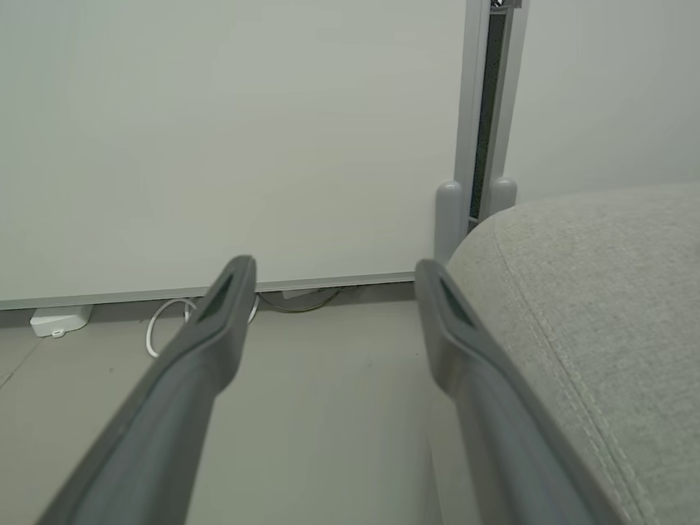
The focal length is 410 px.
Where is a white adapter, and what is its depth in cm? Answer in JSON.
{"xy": [55, 320], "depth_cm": 74.8}
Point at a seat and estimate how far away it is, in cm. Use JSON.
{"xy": [599, 317], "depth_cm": 20.8}
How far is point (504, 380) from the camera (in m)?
0.071
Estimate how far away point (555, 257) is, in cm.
25.9
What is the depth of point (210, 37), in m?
0.504
